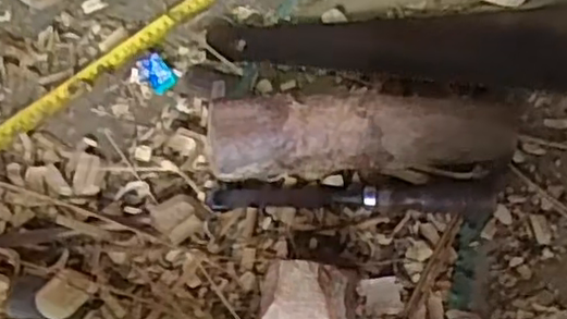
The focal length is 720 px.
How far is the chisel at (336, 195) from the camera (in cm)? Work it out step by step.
Opposite edges: (204, 201), (500, 193)
Physical size ~ 25.2 cm
Apparent size = sqrt((500 - 204)**2 + (201 - 193)**2) = 296 px
Distance from the camera = focal length * physical size / apparent size = 720 * 25.2 / 296 = 61.3 cm
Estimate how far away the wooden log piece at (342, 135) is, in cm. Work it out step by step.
Opposite edges: (205, 141), (518, 125)
Physical size ~ 26.2 cm
Apparent size = sqrt((518 - 205)**2 + (141 - 125)**2) = 313 px
Distance from the camera = focal length * physical size / apparent size = 720 * 26.2 / 313 = 60.3 cm
